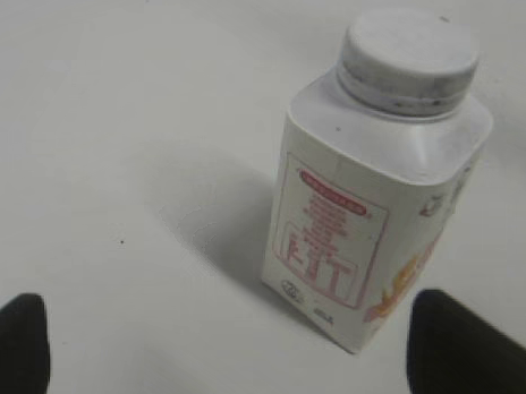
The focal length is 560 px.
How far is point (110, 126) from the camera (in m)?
0.309
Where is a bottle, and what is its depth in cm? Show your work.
Pixel: (364, 233)
Edges: (284, 127), (452, 213)
Span in the image = √((452 - 284)² + (213 - 127)²) = 189 px
Physical span ≈ 6.3 cm
Distance from the camera = focal length · physical span / span in the image = 560 · 6.3 / 189 = 18.7 cm
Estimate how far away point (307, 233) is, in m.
0.198
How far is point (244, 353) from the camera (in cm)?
21.8
